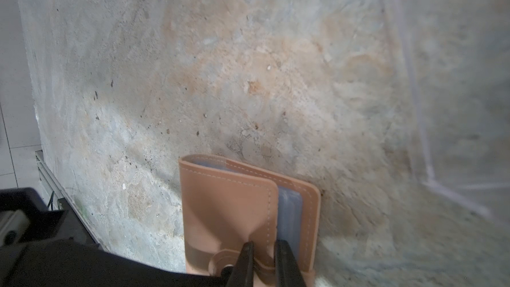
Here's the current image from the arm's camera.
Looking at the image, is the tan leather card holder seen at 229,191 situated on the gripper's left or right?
left
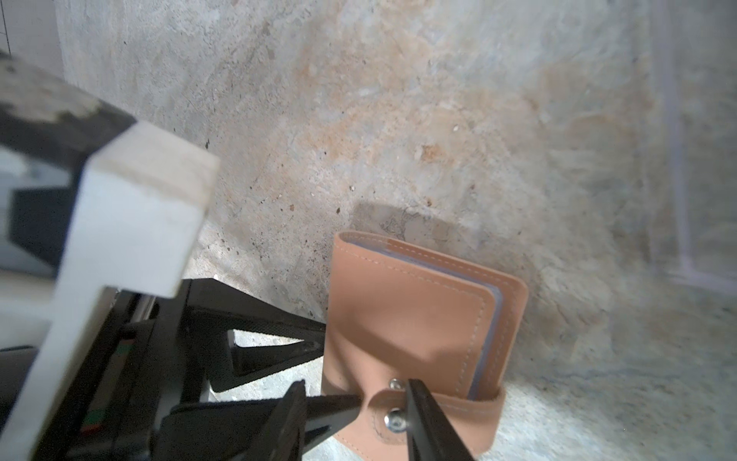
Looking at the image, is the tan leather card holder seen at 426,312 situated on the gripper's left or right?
right
